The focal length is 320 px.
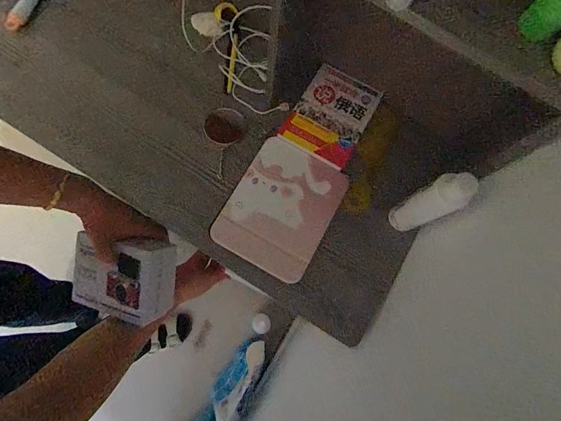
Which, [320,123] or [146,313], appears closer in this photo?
[146,313]

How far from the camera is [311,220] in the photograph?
0.491 meters

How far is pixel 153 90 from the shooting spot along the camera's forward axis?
55.2cm

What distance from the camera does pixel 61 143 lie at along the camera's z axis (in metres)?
0.522

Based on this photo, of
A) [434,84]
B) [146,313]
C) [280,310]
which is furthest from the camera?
[280,310]

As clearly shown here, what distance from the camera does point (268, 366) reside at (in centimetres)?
98.0

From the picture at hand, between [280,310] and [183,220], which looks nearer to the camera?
[183,220]

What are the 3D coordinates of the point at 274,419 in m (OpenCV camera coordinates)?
(-0.014, 0.477, 0.729)

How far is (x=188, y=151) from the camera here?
519 mm

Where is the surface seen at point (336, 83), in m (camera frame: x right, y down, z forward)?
(0.097, -0.220, 0.556)

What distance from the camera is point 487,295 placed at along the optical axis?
382 mm

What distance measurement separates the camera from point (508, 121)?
46.2 centimetres

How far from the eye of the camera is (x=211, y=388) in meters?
0.935

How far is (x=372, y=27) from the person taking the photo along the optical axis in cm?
55.5

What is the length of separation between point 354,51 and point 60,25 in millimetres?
520

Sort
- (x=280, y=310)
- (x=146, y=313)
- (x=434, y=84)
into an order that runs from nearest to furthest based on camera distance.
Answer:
1. (x=146, y=313)
2. (x=434, y=84)
3. (x=280, y=310)

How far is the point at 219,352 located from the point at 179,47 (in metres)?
0.868

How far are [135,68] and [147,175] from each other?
0.206m

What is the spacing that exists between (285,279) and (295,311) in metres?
0.664

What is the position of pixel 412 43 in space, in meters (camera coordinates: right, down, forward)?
(0.222, -0.281, 0.539)

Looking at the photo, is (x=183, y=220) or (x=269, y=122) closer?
(x=183, y=220)

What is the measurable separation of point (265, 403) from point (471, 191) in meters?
0.737

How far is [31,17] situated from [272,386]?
0.971 meters
